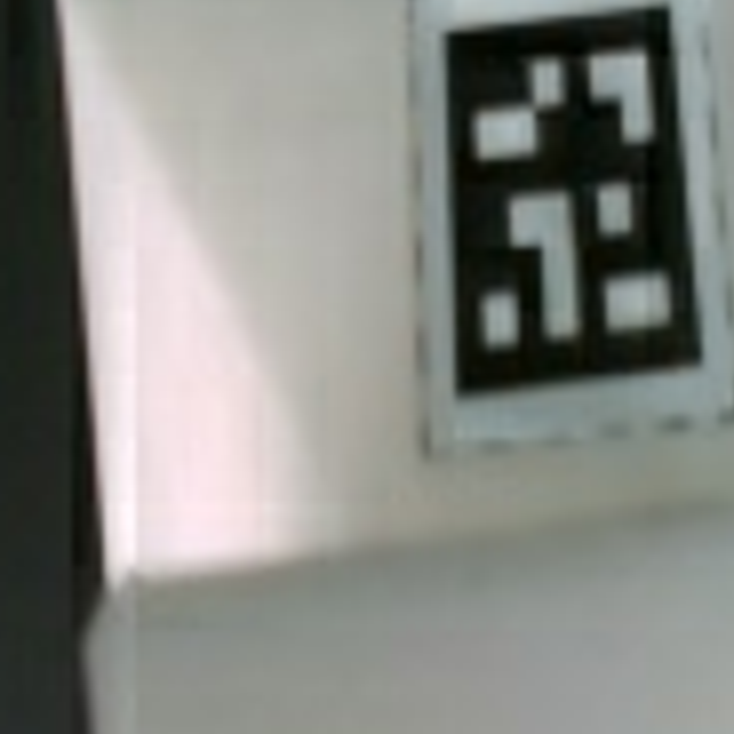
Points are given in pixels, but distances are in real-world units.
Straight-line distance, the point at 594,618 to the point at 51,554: 8 cm.
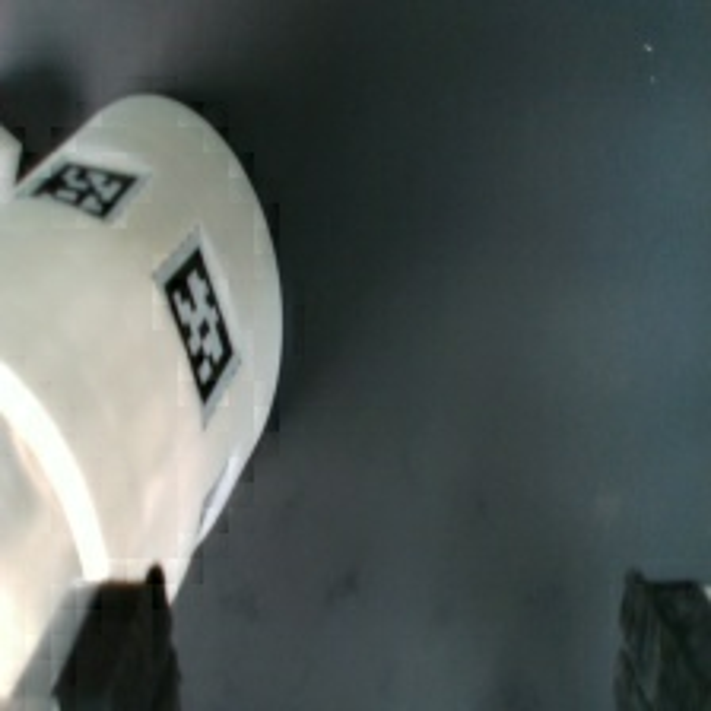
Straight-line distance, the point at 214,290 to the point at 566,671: 17 cm.
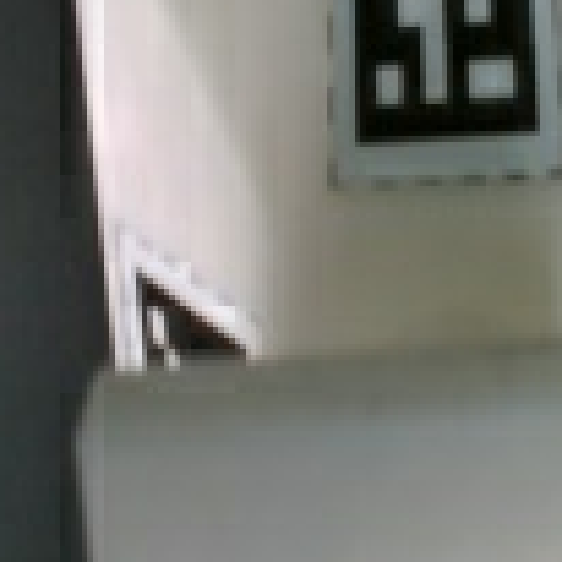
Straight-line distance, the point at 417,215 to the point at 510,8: 2 cm.
